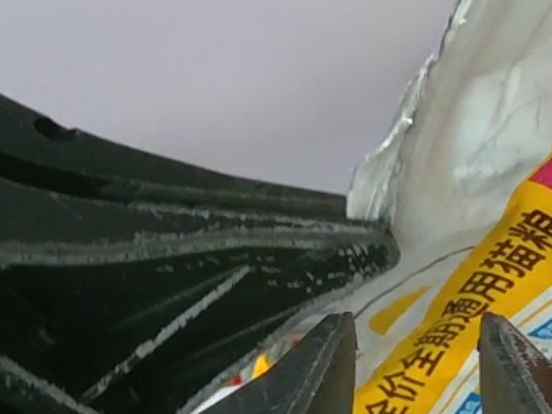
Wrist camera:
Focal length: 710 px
**Question:** I'd like the distance from the camera to pixel (314,293). In centimetres, please.
**Answer:** 17.9

**Question:** So how far is pixel (250,60) from pixel (28,379)? In centimetres, please.
**Answer:** 47.0

**Question:** How far is pixel (28,379) from me, looking through this camera? In centimetres, please.
**Answer:** 15.7

**Question:** I'd like to know the distance between pixel (328,130) and pixel (51,413). In centimetres, please.
**Answer:** 52.7

**Question:** how far between pixel (96,25) and pixel (314,293)
In centimetres, please.
**Answer:** 42.3

**Question:** Out of pixel (51,413) and pixel (328,130), which is closer in?
**Answer:** pixel (51,413)

